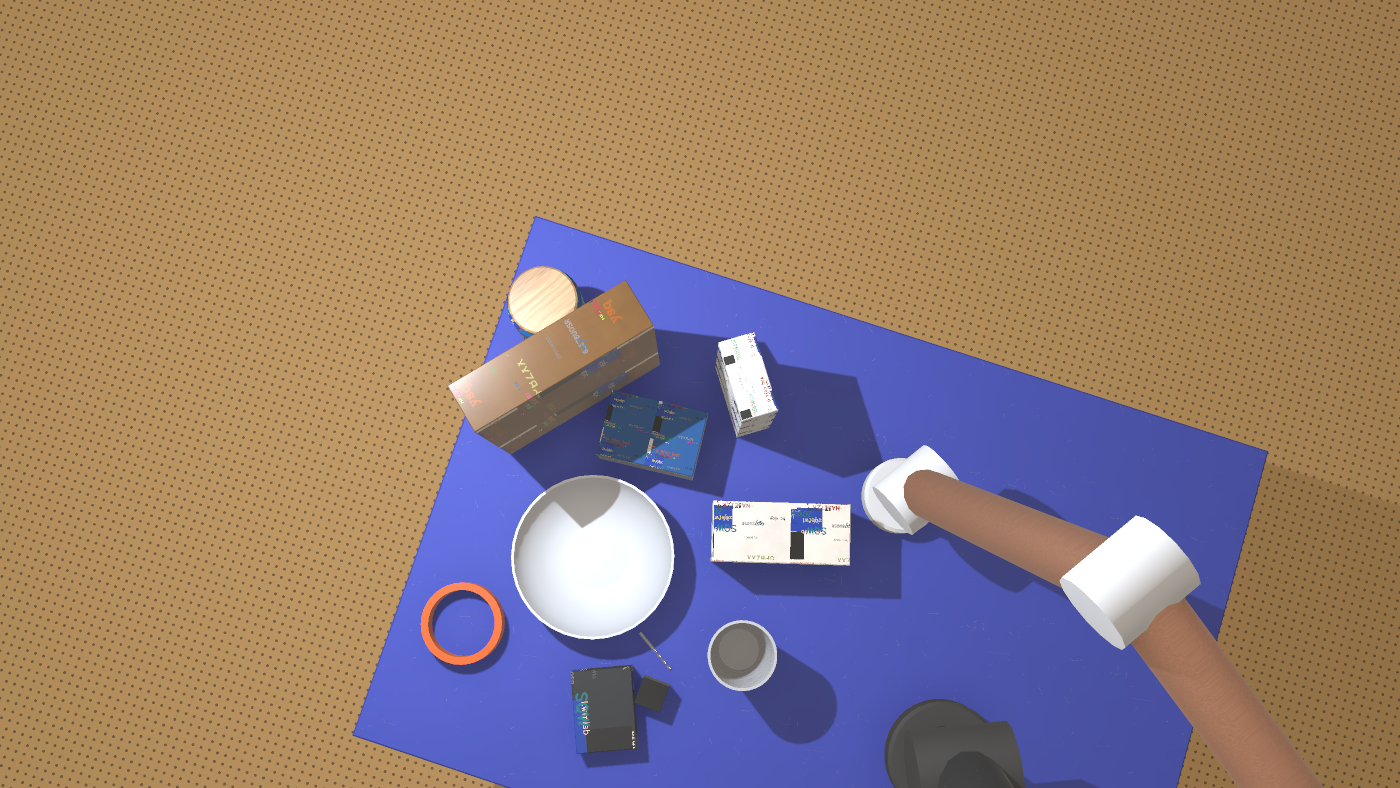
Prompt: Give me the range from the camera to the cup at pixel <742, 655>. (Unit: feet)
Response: 5.0 ft.

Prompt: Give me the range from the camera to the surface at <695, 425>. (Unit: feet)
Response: 4.9 ft.

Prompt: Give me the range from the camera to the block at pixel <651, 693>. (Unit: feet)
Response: 4.9 ft.

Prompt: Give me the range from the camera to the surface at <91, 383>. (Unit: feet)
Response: 7.2 ft.

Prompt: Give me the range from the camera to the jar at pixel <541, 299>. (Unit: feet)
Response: 4.8 ft.

